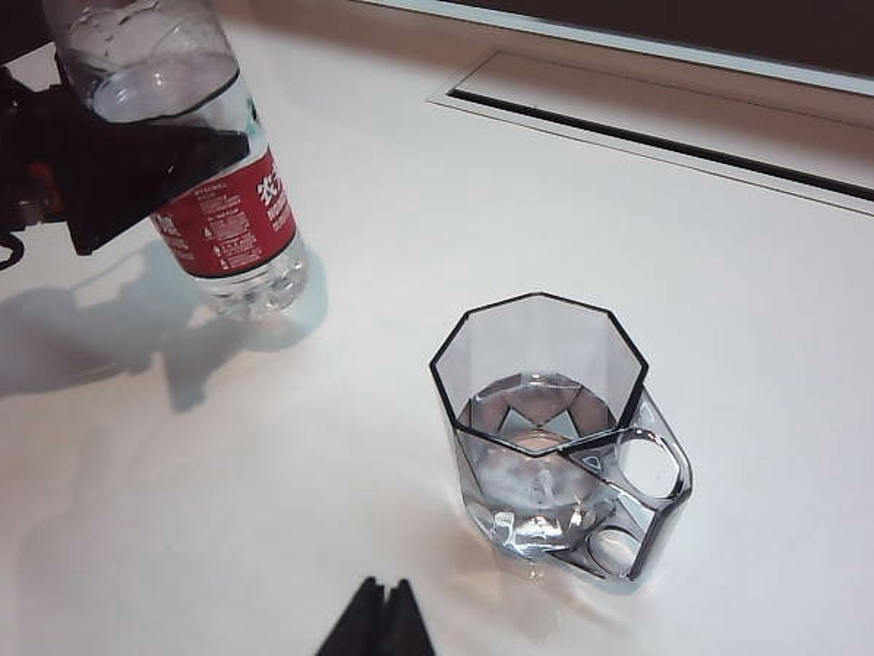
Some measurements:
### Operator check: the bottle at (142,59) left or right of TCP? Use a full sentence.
To reach the bottle at (142,59), the hand has to go left.

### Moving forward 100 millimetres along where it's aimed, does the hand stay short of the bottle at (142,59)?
Yes.

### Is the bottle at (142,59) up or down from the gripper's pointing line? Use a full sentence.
For pointing at the bottle at (142,59), the required vertical shift in the gripper frame is up.

